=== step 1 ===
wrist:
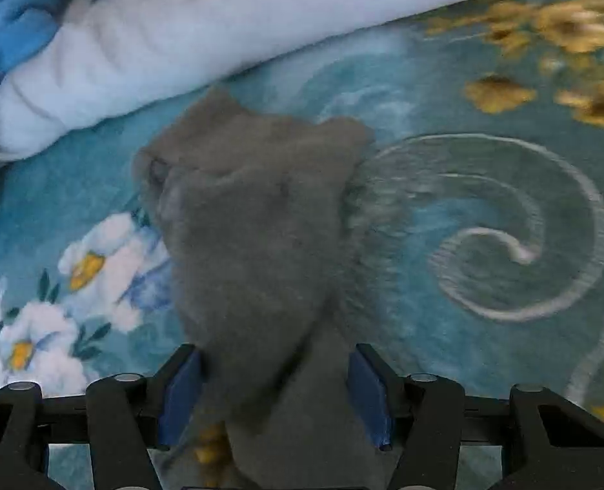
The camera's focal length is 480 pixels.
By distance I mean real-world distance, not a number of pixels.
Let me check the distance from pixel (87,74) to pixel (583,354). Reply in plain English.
The segment joining pixel (87,74) and pixel (583,354) has a length of 0.329 metres.
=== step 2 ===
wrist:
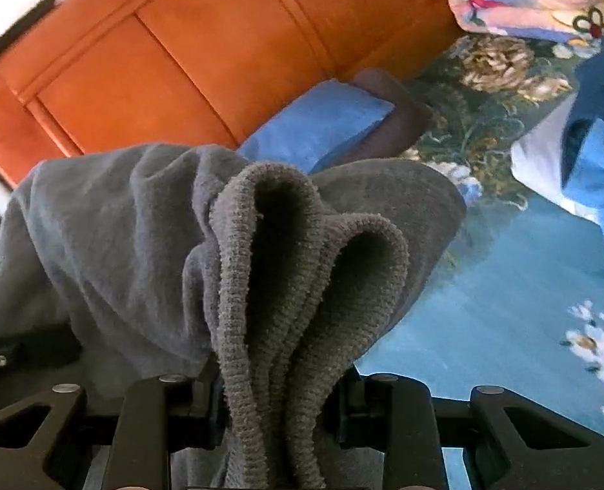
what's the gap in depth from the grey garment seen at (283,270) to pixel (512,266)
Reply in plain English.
The front-to-back separation from the grey garment seen at (283,270) back to pixel (512,266) is 0.575 metres.
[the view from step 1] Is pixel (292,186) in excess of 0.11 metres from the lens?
yes
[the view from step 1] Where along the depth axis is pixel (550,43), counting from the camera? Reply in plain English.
Seen from the camera, pixel (550,43) lies at a depth of 0.223 metres.
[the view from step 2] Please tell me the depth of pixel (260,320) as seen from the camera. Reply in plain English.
From where the picture was taken, pixel (260,320) is about 0.096 metres away.
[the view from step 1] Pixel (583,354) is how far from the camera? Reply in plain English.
Pixel (583,354) is at a depth of 0.163 metres.
